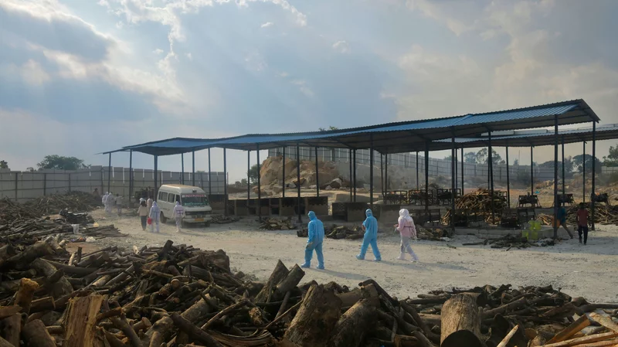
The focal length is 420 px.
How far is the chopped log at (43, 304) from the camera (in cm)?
504.5
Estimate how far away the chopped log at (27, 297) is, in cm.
411.7
